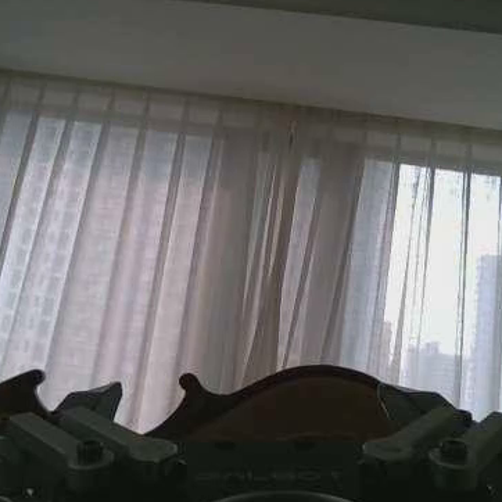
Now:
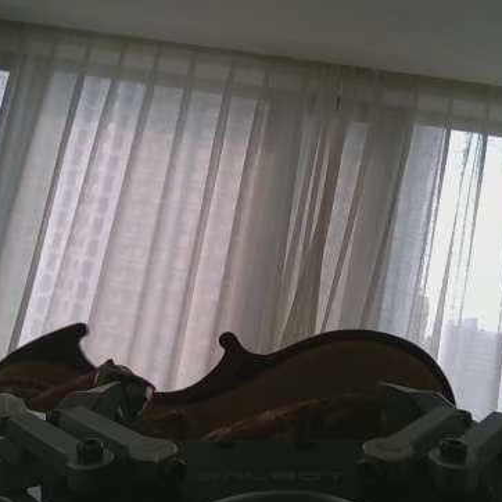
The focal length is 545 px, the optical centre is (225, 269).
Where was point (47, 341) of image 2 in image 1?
[2, 390]
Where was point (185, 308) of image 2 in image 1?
[145, 348]
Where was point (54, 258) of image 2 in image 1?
[13, 298]
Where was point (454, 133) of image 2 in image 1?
[403, 168]
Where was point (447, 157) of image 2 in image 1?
[397, 190]
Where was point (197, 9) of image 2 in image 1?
[149, 51]
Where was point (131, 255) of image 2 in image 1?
[89, 296]
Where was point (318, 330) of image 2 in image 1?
[279, 366]
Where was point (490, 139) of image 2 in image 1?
[437, 172]
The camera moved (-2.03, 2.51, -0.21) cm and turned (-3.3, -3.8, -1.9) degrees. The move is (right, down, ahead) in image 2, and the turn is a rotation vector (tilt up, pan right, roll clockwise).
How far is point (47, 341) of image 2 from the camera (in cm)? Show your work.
In image 1: (2, 390)
Lens distortion: small
Corrected for the turn = (2, 390) rotated by (3.3, 3.8, 1.9) degrees = (42, 348)
Parallax in y = 348 - 341 = 7 px, too small to triangulate
Depth ≈ 198.3 cm
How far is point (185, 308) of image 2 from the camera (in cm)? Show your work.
In image 1: (145, 348)
Lens distortion: small
Corrected for the turn = (145, 348) rotated by (3.3, 3.8, 1.9) degrees = (180, 314)
Parallax in y = 314 - 308 = 6 px, too small to triangulate
Depth ≈ 254.3 cm
